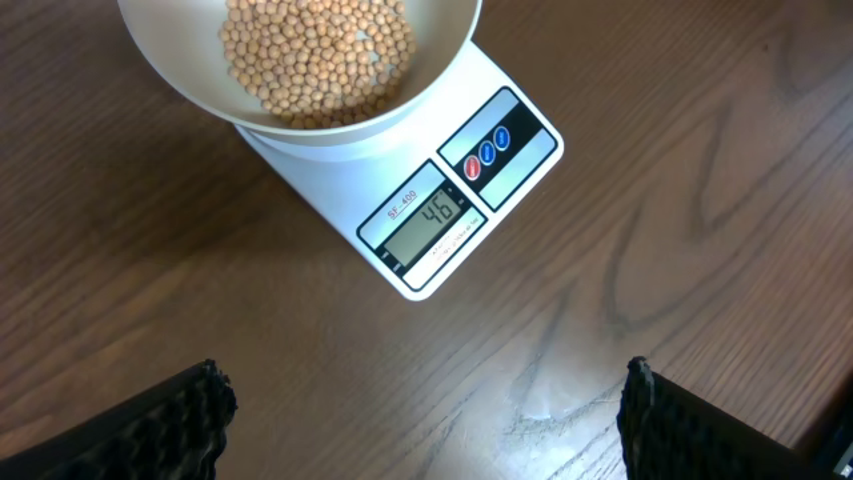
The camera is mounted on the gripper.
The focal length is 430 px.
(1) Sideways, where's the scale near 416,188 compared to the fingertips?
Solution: 0.3 in to the left.
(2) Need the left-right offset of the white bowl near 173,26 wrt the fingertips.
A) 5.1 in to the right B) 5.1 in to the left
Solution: B
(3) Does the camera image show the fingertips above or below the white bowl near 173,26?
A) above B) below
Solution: B
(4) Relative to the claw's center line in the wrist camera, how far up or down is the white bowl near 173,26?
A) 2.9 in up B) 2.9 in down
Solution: A
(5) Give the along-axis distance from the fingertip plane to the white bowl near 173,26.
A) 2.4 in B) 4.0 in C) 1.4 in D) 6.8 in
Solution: D
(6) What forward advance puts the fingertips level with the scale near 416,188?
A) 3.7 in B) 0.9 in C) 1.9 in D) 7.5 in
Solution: D
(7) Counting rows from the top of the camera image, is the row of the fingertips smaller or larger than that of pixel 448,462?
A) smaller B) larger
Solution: A
